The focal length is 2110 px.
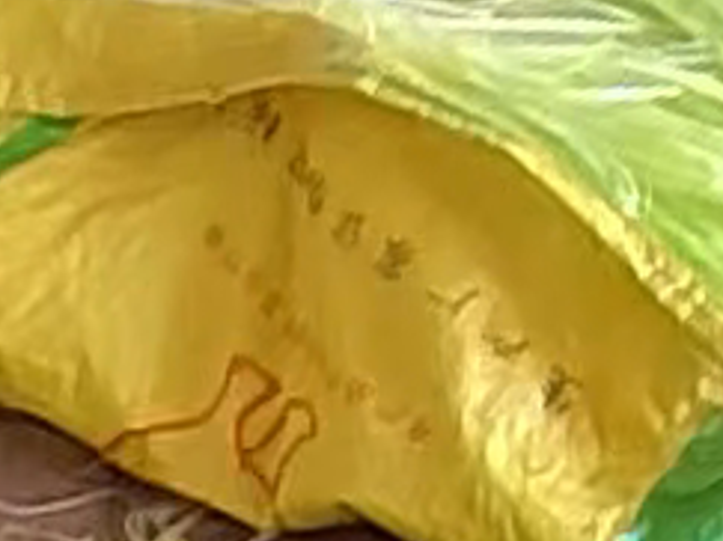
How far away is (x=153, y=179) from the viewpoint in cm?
106.4

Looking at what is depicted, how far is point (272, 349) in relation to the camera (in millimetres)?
1017

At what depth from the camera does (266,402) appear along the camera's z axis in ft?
3.31

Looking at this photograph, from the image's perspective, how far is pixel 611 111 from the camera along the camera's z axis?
1.07 metres

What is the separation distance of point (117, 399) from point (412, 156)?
7.41 inches

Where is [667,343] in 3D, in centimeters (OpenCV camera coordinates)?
(13.6, 3.2, 93.8)

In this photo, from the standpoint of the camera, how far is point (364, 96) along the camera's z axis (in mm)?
996

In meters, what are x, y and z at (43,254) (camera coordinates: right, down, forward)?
(-0.156, -0.008, 1.035)

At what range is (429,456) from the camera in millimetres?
955

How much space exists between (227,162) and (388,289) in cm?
12.9

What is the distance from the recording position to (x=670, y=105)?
1.12 m

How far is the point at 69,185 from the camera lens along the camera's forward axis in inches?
42.07

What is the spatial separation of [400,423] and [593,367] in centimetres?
9.1

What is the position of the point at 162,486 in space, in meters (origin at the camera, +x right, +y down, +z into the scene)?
(-0.096, 0.104, 1.019)

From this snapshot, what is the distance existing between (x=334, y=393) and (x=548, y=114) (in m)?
0.19

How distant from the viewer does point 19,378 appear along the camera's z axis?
104.4 cm

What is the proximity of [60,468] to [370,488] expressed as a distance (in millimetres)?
171

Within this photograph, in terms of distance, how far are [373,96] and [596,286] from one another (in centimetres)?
14.1
